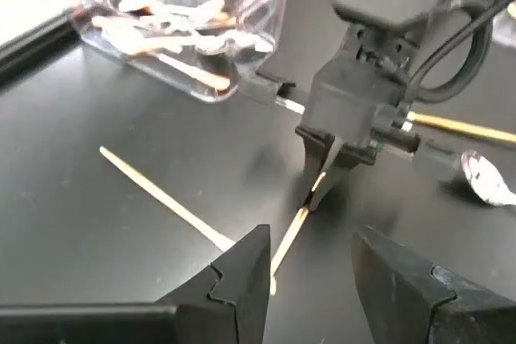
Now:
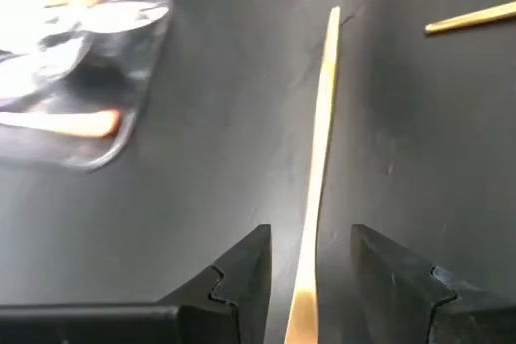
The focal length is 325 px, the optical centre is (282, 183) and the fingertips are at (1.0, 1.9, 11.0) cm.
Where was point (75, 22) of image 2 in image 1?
[218, 27]
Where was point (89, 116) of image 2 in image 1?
[214, 77]
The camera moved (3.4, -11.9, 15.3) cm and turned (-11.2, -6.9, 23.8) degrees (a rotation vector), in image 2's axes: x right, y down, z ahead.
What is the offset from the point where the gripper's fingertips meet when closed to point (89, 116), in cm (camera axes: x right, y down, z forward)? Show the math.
In image 1: (214, 77)
Lens distortion: small
With the camera's turn undone = (214, 77) rotated by (11.2, 6.9, -23.8) degrees = (197, 38)
Disparity in x = 197 - 89 = 108 px
Pixels from centre = 197 - 282 = -85 px
Depth = (focal length * move right - pixels from centre * move ahead) / disparity = (325 * 3.4 - (-85) * 15.3) / 108 = (1105 - (-1300.5)) / 108 = 2405.5 / 108 = 22.3 cm
Right of the camera = (x - centre x) * depth / focal length = (89 - 282) * 22.3 / 325 = -13.2 cm
Down from the camera = (y - centre y) * depth / focal length = (116 - 183) * 22.3 / 325 = -4.6 cm
From the fingertips = (right, down, depth) - fingertips = (-13.2, -4.6, 22.3) - (1.0, 1.9, 11.0) = (-14.2, -6.5, 11.3) cm
Is that point where the fingertips would close? no
